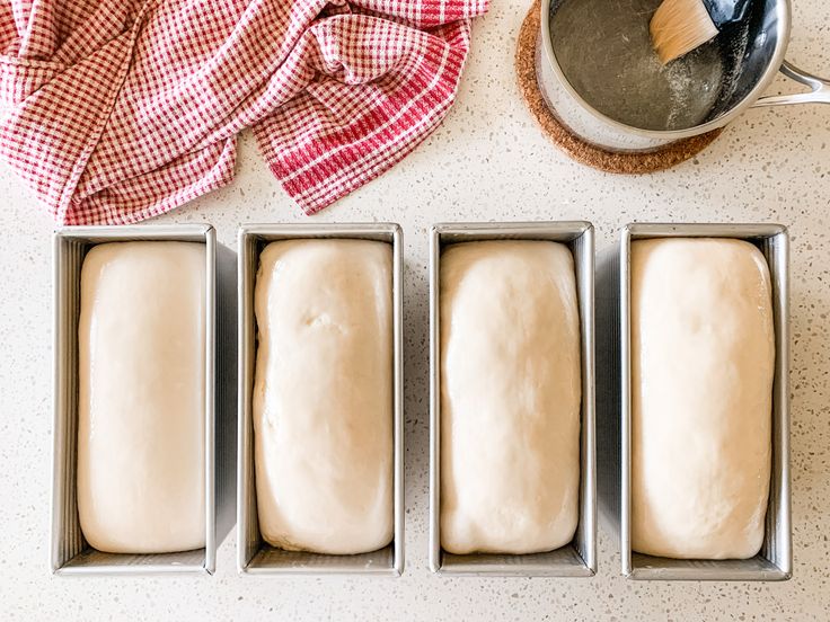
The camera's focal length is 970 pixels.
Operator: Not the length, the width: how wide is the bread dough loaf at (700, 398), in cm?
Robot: 9.7 centimetres
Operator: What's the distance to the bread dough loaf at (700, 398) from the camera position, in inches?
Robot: 26.5 inches
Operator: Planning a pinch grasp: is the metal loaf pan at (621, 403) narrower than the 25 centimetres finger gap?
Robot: yes
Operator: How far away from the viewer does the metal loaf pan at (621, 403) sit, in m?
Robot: 0.689 metres
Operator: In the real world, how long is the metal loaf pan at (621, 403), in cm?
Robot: 25.4 centimetres
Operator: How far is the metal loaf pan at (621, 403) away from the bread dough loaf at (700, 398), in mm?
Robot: 54 millimetres
